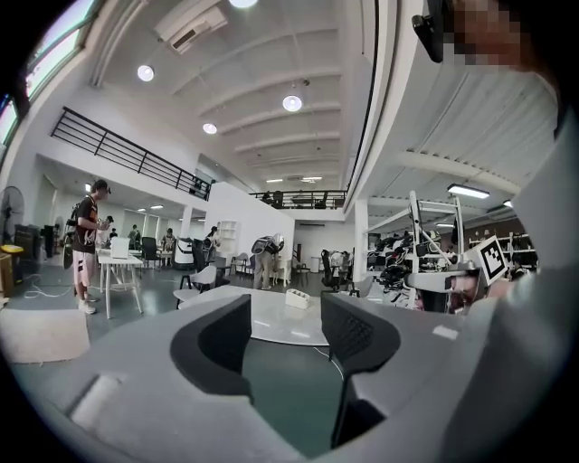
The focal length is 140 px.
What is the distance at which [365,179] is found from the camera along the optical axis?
7.484ft

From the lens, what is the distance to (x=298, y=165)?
825.3 centimetres

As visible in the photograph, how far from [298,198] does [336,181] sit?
13.630ft

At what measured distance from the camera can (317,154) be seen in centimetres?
702.0

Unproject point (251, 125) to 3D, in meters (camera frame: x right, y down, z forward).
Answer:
(-1.788, -4.814, 5.384)

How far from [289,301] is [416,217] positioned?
4.217 feet

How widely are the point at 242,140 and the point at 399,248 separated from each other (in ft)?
26.463

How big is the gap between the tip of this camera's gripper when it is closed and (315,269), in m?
5.952

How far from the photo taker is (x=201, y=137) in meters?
4.849

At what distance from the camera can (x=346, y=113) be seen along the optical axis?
3.772m

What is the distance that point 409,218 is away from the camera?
1.245 metres

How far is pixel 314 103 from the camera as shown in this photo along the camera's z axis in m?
4.132

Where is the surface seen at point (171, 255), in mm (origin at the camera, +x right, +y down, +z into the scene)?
(-4249, 1007, 3971)

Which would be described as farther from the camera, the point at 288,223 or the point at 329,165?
the point at 329,165

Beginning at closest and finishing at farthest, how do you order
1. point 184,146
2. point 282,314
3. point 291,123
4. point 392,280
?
point 282,314 < point 392,280 < point 184,146 < point 291,123

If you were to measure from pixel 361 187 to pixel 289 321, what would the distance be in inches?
107.99

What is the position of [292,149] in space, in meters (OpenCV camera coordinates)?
(0.188, -4.283, 6.866)

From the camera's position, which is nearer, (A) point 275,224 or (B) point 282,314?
(B) point 282,314

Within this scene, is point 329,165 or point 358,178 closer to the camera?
point 358,178

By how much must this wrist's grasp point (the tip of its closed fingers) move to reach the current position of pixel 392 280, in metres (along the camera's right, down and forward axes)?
(1.289, 0.618, 1.305)

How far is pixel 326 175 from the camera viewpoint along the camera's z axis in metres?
8.965

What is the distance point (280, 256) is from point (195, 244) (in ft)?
9.115

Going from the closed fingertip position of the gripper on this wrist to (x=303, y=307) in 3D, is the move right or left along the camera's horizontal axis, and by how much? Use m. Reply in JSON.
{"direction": "right", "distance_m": 0.099}

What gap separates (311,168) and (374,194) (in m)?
6.000

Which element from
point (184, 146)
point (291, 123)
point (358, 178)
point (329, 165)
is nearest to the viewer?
point (358, 178)

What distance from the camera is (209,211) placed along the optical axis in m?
5.448

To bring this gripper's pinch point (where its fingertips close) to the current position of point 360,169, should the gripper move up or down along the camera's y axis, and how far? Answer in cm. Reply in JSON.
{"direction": "up", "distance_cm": 118.4}
